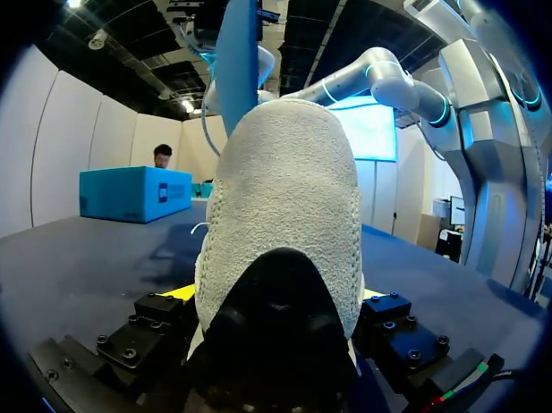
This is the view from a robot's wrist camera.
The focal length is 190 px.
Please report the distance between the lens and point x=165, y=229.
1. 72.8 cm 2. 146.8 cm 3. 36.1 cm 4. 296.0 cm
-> 3.
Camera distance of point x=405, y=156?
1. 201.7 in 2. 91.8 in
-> 2.
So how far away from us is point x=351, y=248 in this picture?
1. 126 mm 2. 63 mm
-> 2.
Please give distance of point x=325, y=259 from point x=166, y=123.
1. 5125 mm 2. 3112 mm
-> 2.
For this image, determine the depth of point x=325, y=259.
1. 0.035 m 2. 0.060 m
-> 2.
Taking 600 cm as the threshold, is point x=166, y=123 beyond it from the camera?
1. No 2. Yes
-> 1.
